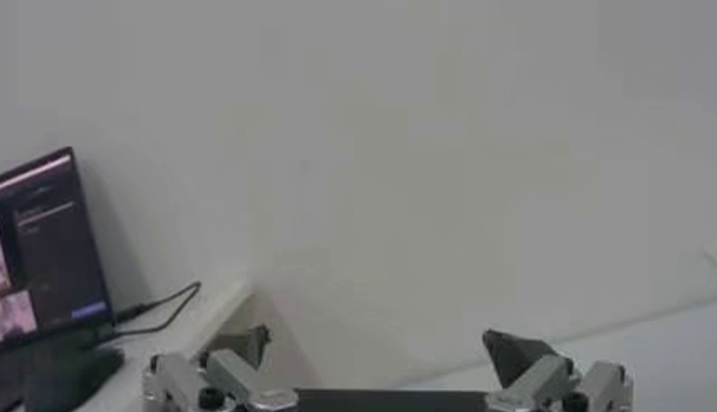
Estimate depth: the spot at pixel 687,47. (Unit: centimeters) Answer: 60.4 centimeters
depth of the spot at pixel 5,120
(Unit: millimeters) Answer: 758 millimeters
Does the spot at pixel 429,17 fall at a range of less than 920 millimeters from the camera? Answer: yes
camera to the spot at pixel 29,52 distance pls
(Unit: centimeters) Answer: 73.0 centimeters
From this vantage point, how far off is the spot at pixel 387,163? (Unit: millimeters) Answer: 685 millimeters
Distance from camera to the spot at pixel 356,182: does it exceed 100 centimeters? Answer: no
